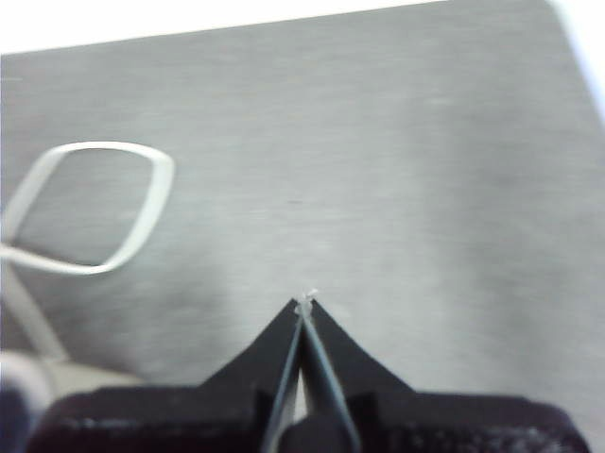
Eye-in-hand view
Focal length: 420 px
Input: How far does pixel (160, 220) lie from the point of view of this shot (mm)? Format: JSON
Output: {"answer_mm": 495}
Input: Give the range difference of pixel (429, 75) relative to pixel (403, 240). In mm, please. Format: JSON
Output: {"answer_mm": 87}
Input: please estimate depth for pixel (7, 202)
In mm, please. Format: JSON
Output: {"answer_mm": 515}
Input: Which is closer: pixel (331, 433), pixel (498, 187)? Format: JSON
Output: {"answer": "pixel (331, 433)"}
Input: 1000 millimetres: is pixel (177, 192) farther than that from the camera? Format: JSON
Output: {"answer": false}
